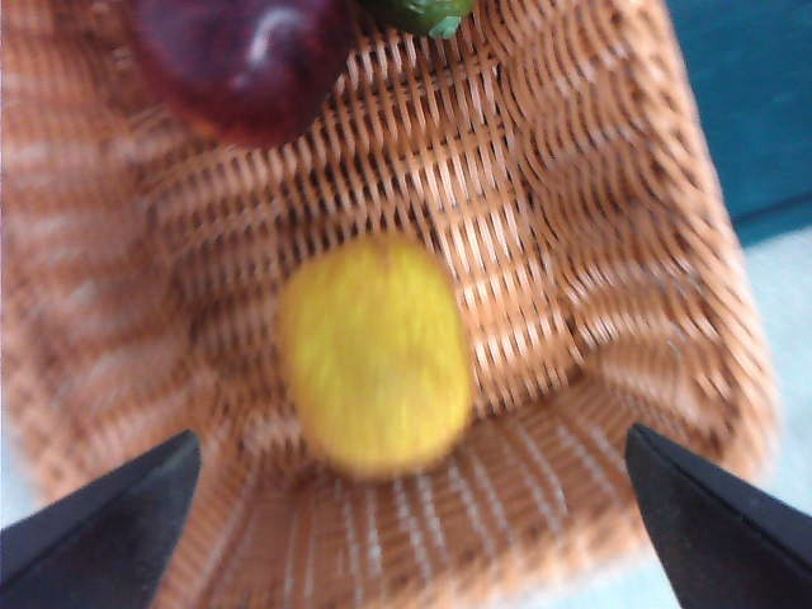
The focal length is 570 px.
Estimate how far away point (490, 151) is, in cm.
21.2
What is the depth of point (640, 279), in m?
0.178
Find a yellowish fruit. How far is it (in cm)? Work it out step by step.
Location: (374, 354)
Edges: (349, 242), (401, 474)
Size in pixels = √((401 - 349)² + (474 - 242)²) = 238 px
Real size ≈ 7.0 cm
Depth = focal length × real size / size in pixels = 570 × 7.0 / 238 = 16.8 cm
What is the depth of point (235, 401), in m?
0.210
